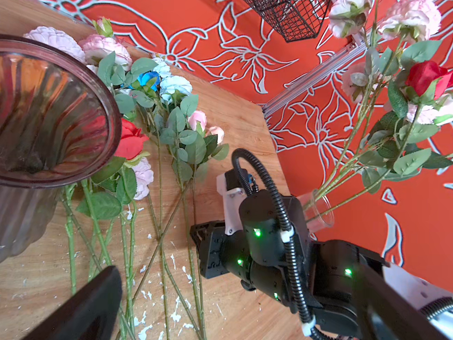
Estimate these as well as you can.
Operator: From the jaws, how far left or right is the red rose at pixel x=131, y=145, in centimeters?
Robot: 13.9 centimeters left
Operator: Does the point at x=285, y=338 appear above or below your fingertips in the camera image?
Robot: Below
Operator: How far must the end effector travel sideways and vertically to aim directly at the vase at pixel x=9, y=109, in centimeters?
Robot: 15.6 centimeters left, then 3.5 centimeters up
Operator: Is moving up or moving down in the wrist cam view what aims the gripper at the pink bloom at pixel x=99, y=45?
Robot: Up
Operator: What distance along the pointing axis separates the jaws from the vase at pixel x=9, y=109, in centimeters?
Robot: 9.6 centimeters
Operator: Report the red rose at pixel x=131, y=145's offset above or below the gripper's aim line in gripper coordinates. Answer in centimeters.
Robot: 5.8 centimeters down
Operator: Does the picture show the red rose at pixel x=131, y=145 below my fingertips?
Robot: No
